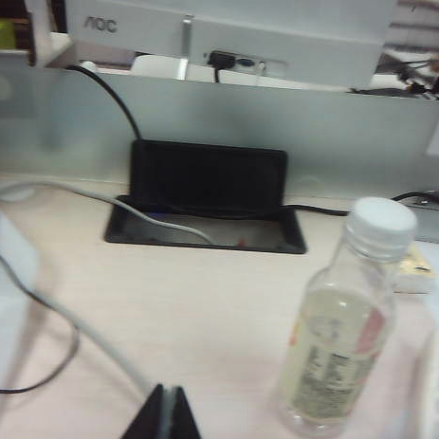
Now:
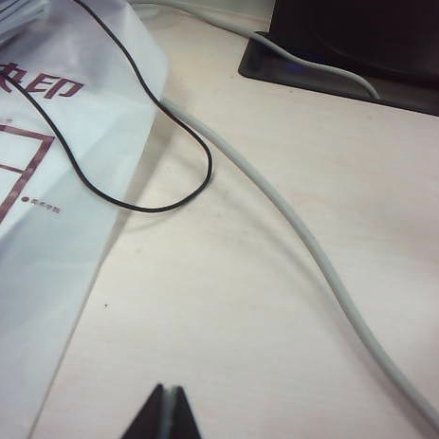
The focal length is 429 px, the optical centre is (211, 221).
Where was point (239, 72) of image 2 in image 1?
[103, 238]
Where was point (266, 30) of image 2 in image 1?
[127, 193]
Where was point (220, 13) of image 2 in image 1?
[88, 183]
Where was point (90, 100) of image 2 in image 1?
out of view
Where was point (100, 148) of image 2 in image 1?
out of view
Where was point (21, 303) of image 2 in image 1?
out of view
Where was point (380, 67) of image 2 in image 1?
[215, 213]
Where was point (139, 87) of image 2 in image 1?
[13, 285]
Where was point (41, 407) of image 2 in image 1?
out of view
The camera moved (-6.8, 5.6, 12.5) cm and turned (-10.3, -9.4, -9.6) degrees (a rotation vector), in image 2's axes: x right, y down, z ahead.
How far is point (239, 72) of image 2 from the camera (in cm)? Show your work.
Match in image 1: (103, 238)
Lens distortion: small
With the camera's turn undone = (103, 238) rotated by (10.3, 9.4, 9.6) degrees = (180, 149)
Shift in y = 149 - 72 = 77 px
Pixels from centre = 149 - 221 = -72 px
Depth = (focal length * move down - pixels from centre * move ahead) / shift = (429 * 5.6 - (-72) * 12.5) / 77 = (2402.4 - (-900)) / 77 = 3302.4 / 77 = 42.9 cm
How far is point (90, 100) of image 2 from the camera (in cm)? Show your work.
Match in image 1: out of view, so can't triangulate
Depth by eye ~ 31.1 cm
